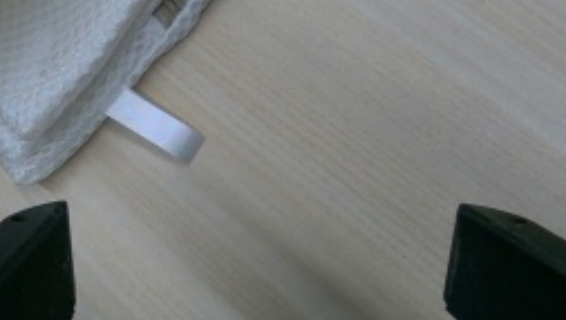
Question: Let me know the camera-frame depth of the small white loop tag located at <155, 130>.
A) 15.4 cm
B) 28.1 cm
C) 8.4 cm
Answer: A

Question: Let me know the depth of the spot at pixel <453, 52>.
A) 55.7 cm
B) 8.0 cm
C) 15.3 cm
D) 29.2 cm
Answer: C

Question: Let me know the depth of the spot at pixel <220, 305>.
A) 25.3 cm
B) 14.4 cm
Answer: B

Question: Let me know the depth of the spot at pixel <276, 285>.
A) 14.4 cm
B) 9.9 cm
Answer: A

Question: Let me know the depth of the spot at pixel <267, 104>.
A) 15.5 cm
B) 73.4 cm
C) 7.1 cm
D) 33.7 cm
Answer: A

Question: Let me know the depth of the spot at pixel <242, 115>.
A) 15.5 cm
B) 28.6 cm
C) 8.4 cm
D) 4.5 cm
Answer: A

